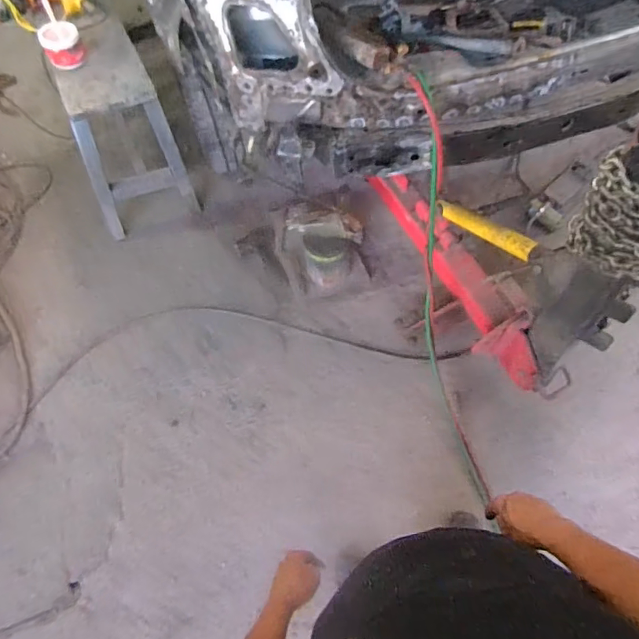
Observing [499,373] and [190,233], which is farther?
[190,233]

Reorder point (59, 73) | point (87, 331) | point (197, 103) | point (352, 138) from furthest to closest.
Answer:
point (87, 331)
point (197, 103)
point (59, 73)
point (352, 138)

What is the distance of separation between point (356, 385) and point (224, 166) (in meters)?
0.93

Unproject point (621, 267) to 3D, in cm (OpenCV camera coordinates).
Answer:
(60.0, -10.3, 91.9)

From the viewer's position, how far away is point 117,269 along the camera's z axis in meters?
1.71

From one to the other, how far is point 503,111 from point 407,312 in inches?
26.82

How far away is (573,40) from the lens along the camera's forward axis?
41.29 inches

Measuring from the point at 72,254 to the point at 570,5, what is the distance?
5.877ft

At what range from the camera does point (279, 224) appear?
1743 millimetres

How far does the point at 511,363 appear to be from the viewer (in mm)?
1432

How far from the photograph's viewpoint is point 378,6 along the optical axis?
1.18 meters

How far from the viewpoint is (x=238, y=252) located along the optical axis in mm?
1721

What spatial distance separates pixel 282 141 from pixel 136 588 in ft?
4.25

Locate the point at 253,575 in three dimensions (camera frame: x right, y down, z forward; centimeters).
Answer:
(-19.3, 75.2, 136.3)

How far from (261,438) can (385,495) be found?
431 mm

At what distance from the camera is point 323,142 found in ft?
3.71

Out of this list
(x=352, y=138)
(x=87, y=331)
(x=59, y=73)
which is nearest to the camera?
(x=352, y=138)

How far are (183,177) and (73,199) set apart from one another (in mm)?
548

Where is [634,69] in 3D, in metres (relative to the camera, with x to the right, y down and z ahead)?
(0.757, -0.602, 1.112)

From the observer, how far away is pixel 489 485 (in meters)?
1.47

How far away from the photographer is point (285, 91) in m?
1.02

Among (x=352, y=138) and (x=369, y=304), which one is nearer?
(x=352, y=138)
